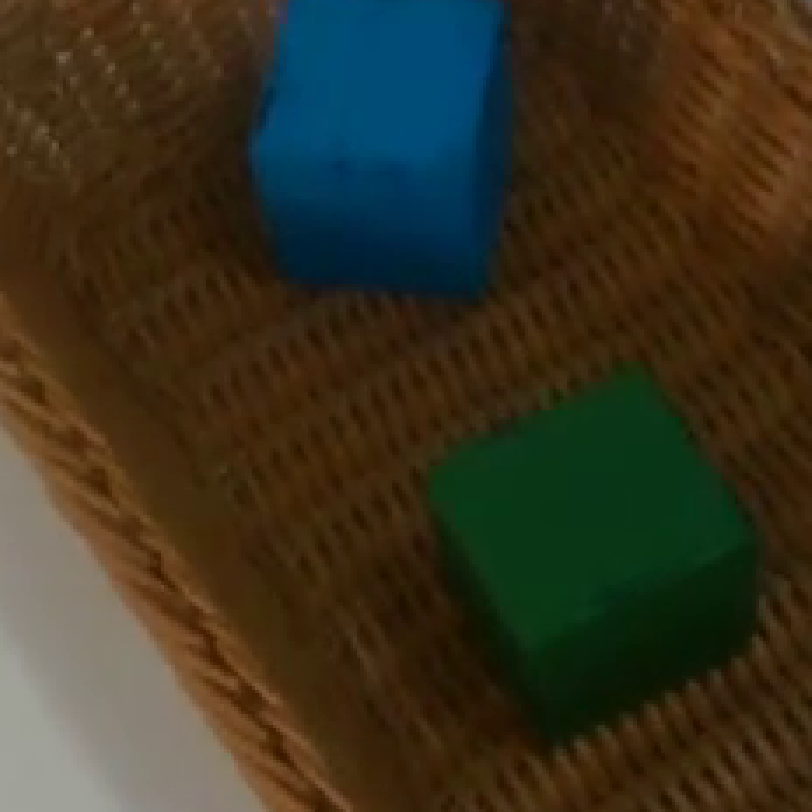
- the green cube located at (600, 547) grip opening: 0.055 m.
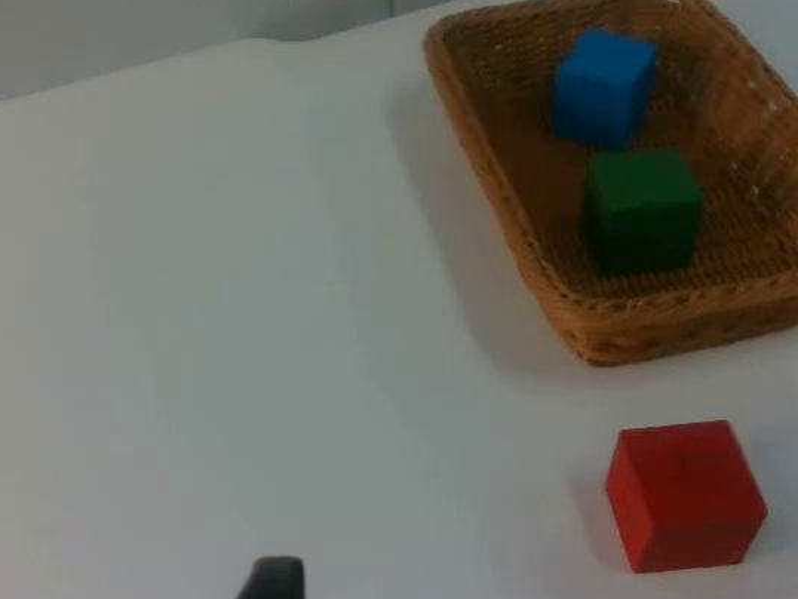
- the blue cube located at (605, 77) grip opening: 0.064 m.
